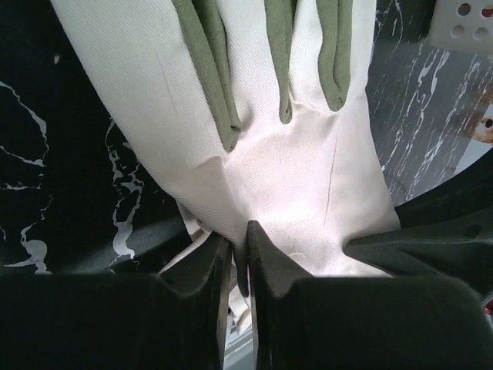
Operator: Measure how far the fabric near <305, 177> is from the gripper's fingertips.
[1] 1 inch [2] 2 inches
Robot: [2] 2 inches
